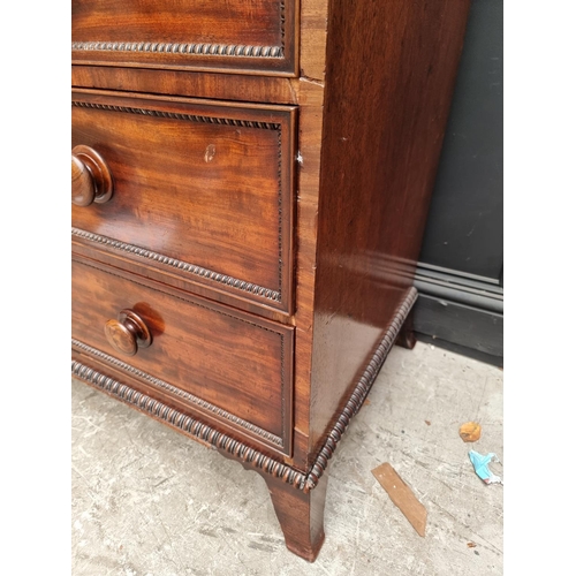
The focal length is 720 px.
- Is the blue plastic fragment at x=484, y=467's width bigger than 2cm? (Y/N)
= Y
- Say the depth of the turned wooden knob at x=90, y=177. [cm] Number only.
= 80.0
- From the image, estimate how long the turned wooden knob at x=90, y=177 really is. [cm] Number only.
= 6.3
- What distance is the blue plastic fragment at x=484, y=467 from the camera at in cm? Number only.
= 102.5
- the depth at the small brown fragment on floor at x=402, y=497 in cm? Number only.
= 98.8
